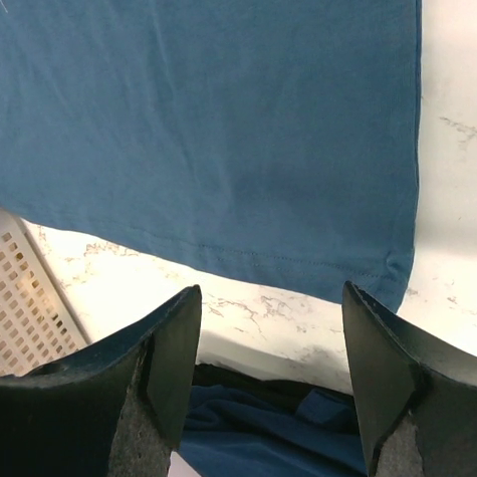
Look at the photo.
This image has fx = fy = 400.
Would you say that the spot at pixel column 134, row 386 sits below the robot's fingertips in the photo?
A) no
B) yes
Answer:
B)
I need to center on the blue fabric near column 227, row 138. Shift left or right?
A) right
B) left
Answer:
B)
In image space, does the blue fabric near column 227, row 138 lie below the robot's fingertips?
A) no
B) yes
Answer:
A)
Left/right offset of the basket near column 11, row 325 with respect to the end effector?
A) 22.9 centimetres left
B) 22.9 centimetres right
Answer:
A)
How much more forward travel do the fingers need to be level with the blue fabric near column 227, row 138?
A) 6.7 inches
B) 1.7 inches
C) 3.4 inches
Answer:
C)
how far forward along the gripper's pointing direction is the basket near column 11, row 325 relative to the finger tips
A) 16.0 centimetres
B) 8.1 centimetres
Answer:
B)
